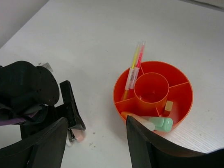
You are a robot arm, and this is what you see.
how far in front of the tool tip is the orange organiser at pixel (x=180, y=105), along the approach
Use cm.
Close to 12.0 cm.
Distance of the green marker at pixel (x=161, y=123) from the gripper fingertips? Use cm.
Looks like 14.5 cm.
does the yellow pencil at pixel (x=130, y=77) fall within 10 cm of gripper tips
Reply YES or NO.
NO
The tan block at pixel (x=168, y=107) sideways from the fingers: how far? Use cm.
Probably 14.0 cm to the right.
